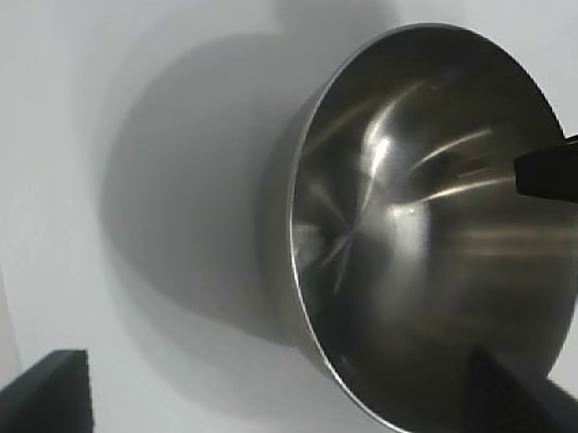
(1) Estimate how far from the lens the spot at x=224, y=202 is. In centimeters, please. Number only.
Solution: 41.3
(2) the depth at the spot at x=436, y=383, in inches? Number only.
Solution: 15.9
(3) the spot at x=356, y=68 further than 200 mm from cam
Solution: Yes.
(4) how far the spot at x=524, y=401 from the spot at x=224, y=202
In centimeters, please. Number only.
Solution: 32.4
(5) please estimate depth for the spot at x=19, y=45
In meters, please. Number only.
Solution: 0.353
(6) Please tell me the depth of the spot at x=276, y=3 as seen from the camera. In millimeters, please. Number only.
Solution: 434
